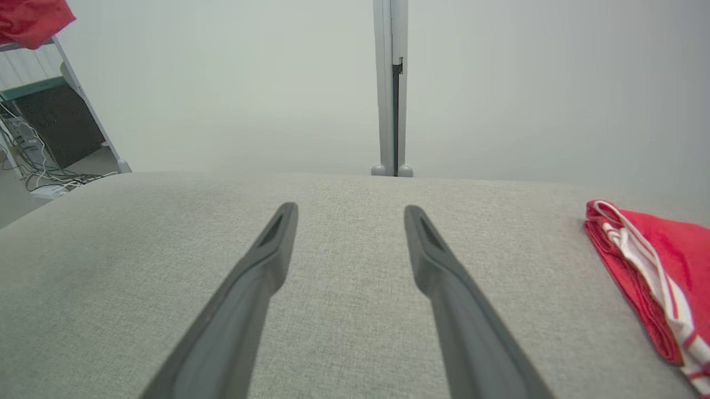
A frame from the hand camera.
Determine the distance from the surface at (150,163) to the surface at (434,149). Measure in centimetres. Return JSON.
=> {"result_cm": 96.8}
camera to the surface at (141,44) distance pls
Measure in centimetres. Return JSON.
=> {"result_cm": 70.9}
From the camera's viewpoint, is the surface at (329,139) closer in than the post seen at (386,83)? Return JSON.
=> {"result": false}
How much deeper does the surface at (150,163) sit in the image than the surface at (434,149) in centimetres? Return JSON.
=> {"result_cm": 28.8}
